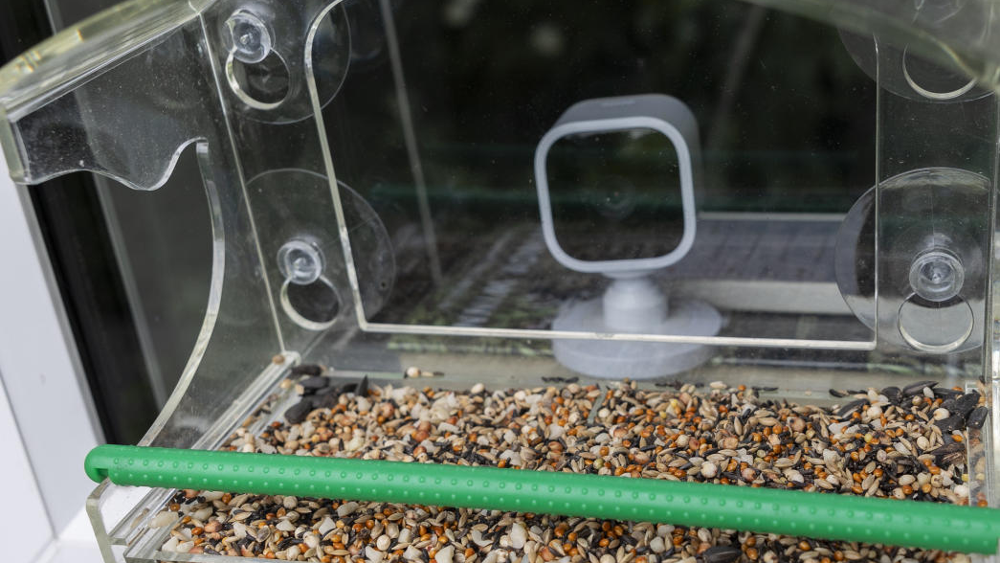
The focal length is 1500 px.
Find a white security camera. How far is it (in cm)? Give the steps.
Location: (609, 256)
Opposite edges: (615, 99), (634, 377)
Apparent size = sqrt((634 - 615)^2 + (377 - 99)^2) = 279 px
Real size: about 8.1 cm
Depth = focal length * real size / apparent size = 1500 * 8.1 / 279 = 43.5 cm
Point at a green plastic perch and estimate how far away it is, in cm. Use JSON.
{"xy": [578, 495], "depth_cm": 35.2}
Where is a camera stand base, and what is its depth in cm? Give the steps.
Location: (634, 350)
Opposite edges: (553, 348), (717, 333)
Apparent size = sqrt((717 - 553)^2 + (348 - 333)^2) = 165 px
Real size: about 4.8 cm
Depth = focal length * real size / apparent size = 1500 * 4.8 / 165 = 43.6 cm
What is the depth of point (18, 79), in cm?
35.1
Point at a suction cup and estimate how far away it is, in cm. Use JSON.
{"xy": [932, 260], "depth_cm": 39.5}
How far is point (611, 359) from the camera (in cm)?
43.9
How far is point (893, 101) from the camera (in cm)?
38.8
